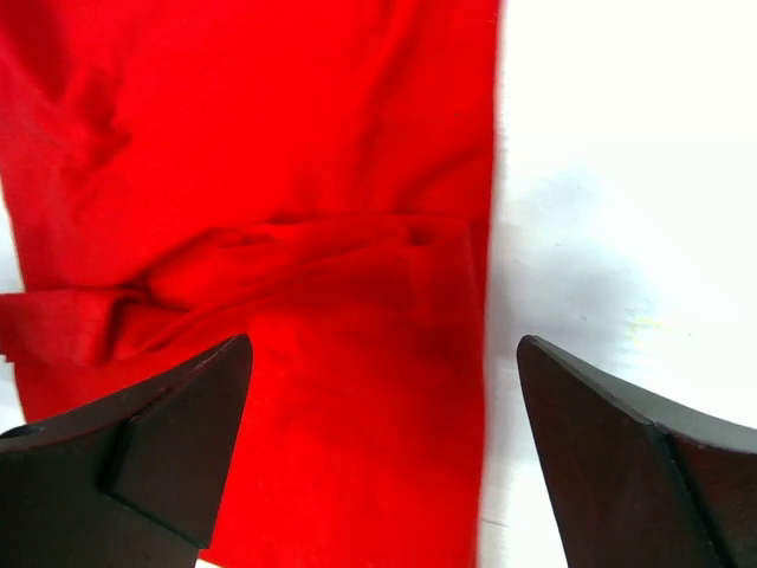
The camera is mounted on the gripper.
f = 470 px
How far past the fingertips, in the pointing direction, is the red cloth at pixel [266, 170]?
about 8.5 cm

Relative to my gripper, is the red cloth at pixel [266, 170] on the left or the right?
left

